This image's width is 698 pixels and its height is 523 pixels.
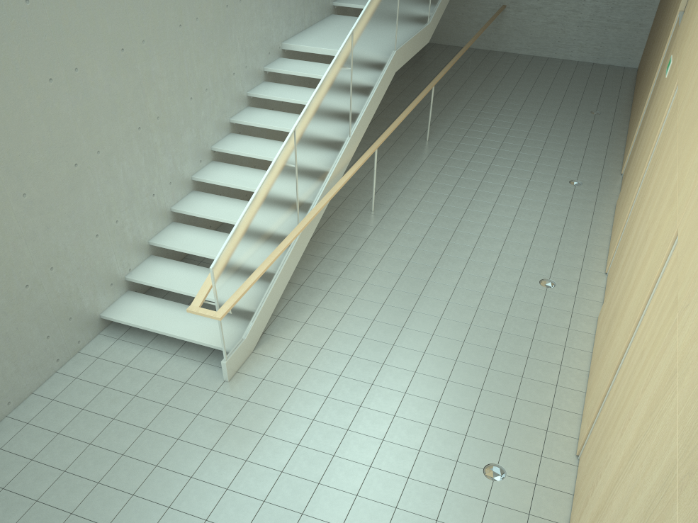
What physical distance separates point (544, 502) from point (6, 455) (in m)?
4.36

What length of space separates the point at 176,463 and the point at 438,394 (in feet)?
7.88

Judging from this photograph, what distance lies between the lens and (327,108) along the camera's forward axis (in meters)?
6.76

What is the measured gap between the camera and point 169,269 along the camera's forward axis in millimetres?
6562

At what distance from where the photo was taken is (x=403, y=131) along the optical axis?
1113 cm

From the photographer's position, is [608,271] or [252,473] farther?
[608,271]

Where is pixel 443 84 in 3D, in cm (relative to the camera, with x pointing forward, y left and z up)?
(1334, -186, 331)

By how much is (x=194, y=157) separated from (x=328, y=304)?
2.30 meters

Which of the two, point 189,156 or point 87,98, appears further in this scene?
point 189,156

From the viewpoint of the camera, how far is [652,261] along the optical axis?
4290mm

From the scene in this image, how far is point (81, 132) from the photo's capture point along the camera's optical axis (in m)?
5.69

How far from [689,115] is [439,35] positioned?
38.4ft

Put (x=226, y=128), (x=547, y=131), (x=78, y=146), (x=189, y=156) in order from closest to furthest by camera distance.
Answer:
(x=78, y=146) → (x=189, y=156) → (x=226, y=128) → (x=547, y=131)

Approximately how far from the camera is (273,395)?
17.7ft

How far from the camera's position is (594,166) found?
395 inches

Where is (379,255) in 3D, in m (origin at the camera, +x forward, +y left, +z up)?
(7.59, -0.37, 0.06)

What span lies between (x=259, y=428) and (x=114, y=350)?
1843 mm

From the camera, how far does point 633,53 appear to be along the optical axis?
14.5m

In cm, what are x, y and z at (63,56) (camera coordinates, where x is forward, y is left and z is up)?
(543, 227, 156)

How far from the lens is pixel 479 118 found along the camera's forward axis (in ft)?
38.5

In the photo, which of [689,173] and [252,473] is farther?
[252,473]

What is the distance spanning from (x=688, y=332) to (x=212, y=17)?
245 inches

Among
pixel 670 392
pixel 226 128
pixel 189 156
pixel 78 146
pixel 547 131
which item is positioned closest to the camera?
pixel 670 392
